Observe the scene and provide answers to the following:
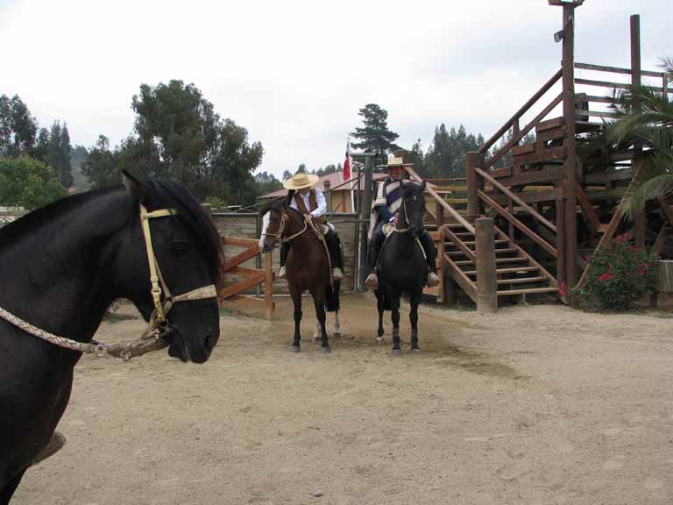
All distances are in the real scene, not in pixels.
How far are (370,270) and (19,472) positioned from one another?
251 inches

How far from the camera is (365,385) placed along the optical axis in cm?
595

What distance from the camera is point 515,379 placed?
5977mm

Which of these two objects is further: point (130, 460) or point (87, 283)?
point (130, 460)

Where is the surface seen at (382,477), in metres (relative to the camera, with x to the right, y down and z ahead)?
(0.29, 1.44, 3.66)

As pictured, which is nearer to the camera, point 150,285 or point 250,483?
point 150,285

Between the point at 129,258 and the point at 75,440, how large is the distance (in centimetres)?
287

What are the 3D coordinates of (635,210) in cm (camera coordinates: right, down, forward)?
(519, -72, 995)

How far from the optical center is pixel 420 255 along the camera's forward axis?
794cm

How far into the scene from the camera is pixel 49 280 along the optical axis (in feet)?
7.22

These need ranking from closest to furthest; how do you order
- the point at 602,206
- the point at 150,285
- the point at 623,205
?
1. the point at 150,285
2. the point at 623,205
3. the point at 602,206

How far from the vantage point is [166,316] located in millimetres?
2223

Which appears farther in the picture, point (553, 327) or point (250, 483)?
point (553, 327)

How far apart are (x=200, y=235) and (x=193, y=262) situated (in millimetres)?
110

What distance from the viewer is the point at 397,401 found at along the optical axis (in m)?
5.33

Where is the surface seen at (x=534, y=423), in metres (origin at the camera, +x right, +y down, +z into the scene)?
(1.57, 1.36, 4.56)

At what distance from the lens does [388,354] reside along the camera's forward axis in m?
7.51

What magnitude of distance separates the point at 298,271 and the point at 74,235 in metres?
5.89

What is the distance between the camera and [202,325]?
7.26 feet

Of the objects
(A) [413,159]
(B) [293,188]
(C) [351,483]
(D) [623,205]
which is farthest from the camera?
(A) [413,159]

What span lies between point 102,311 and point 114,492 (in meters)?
1.74

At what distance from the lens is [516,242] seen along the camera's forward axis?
12992mm

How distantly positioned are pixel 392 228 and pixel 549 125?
570 centimetres
